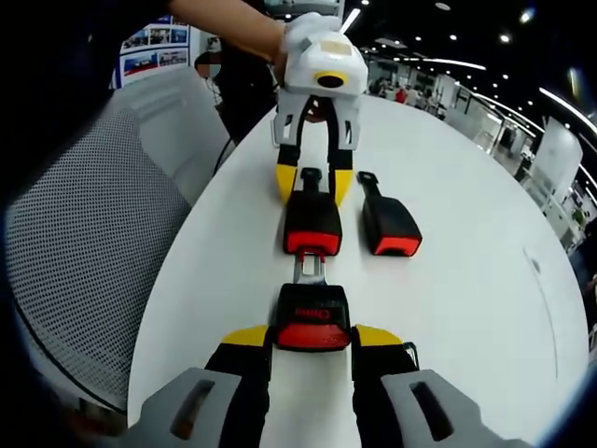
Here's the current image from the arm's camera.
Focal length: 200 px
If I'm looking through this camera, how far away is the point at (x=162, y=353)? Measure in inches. 4.2 inches.
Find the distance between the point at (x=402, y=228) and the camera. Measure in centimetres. 17.7 centimetres.
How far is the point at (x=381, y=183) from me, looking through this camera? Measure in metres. 0.285 metres.
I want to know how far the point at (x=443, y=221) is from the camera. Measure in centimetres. 23.8 centimetres.
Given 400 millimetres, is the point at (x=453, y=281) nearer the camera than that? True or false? True.
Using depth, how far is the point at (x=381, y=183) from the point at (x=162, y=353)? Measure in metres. 0.342 metres.
